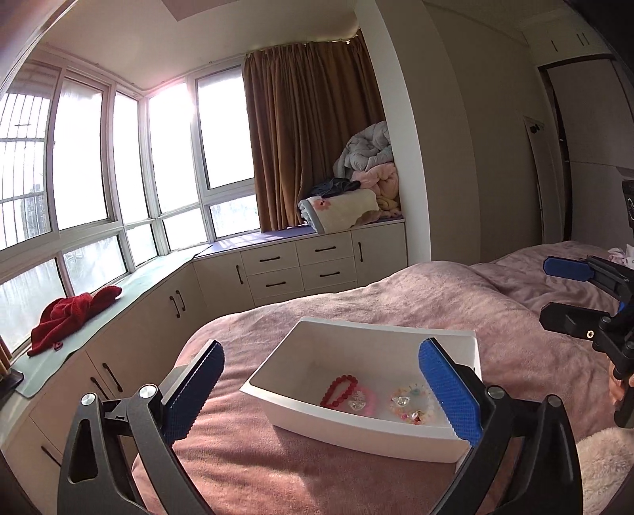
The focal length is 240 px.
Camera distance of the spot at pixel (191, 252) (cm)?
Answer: The camera is 176.1 centimetres from the spot at pixel (191, 252).
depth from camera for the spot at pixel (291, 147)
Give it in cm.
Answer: The depth is 171.7 centimetres.
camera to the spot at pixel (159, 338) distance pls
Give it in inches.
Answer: The depth is 37.5 inches.
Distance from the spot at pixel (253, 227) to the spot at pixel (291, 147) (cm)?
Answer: That's roughly 77.9 centimetres.
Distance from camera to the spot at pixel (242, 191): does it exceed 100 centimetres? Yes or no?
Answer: Yes.
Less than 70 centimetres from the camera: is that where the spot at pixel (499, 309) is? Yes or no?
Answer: Yes.
